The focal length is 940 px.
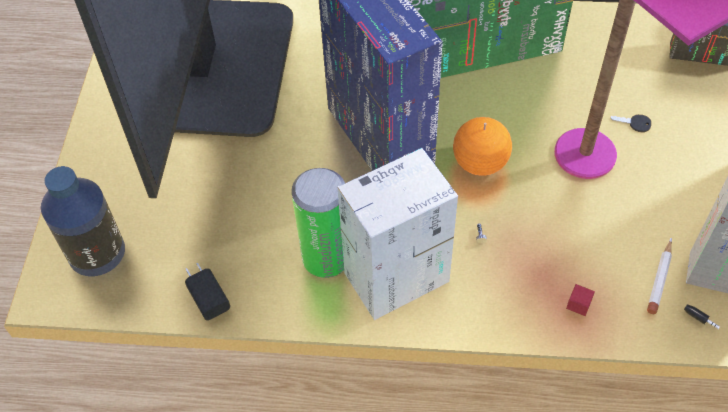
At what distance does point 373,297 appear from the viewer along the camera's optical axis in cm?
93.9

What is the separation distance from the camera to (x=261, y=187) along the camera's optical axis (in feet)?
3.541

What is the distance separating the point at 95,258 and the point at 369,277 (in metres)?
0.297

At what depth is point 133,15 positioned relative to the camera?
0.844 m

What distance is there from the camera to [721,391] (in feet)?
5.179

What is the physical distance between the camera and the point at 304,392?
1.598m

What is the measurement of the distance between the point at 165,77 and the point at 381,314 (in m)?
0.327

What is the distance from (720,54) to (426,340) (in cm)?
52.8

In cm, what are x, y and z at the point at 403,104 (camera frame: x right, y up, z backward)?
(4.0, 10.2, -95.0)

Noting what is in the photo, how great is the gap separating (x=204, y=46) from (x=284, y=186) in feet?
0.676

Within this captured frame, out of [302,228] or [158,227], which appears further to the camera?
[158,227]

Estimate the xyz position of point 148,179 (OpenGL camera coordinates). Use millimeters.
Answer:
(-211, 26, -926)

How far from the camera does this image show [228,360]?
1.635m

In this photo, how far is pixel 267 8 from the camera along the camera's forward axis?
4.027 ft

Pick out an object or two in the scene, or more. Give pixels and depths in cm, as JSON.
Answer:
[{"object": "bottle", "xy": [81, 222], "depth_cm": 94.1}, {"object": "box", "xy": [378, 63], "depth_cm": 91.2}, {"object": "charger", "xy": [207, 293], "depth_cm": 97.8}]

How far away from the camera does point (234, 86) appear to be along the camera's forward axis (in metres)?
1.153

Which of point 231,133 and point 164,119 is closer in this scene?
point 164,119
